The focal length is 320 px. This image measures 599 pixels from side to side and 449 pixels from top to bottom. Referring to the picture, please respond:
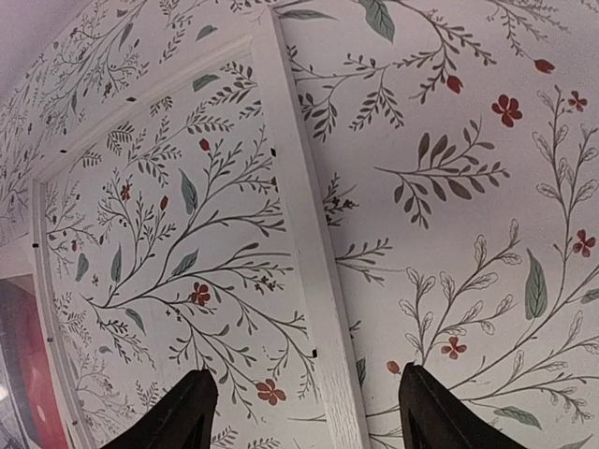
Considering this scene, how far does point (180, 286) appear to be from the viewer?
0.201 m

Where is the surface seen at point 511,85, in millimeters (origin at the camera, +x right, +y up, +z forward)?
(111, 72, 132)

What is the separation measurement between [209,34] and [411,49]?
0.146 m

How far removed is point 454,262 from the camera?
0.468 ft

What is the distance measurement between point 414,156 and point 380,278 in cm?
6.3

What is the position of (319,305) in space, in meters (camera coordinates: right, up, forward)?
(0.009, -0.043, 0.162)

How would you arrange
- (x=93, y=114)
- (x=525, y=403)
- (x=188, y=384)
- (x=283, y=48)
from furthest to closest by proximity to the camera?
(x=93, y=114) > (x=283, y=48) > (x=525, y=403) > (x=188, y=384)

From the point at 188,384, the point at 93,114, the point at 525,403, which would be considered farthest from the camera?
the point at 93,114

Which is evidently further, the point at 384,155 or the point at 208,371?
the point at 208,371

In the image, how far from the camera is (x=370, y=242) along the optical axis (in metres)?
0.158

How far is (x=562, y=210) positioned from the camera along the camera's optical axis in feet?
0.402

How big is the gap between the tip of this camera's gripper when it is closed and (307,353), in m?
0.077

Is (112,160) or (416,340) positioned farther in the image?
(112,160)

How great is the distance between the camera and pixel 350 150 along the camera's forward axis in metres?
0.163

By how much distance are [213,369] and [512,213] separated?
19.8 cm

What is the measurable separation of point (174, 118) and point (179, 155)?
30mm

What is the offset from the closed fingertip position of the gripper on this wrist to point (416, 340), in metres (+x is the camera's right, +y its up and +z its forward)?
(0.057, -0.007, 0.054)

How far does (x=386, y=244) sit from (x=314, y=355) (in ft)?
0.232

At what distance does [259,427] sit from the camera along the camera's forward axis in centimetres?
17.7

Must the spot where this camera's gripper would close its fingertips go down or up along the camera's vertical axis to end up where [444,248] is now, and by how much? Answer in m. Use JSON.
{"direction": "up", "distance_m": 0.040}

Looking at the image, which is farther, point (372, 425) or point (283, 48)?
point (283, 48)

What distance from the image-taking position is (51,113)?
29.5cm

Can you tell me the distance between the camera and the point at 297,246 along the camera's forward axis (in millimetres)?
170

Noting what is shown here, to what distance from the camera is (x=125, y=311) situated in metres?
0.223

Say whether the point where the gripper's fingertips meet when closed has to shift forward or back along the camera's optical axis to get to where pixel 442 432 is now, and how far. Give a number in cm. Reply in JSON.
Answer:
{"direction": "back", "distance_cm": 3.1}

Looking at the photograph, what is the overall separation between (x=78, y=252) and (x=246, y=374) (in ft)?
0.663

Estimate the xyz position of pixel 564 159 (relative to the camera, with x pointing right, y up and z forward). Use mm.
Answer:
(134, 32, 122)
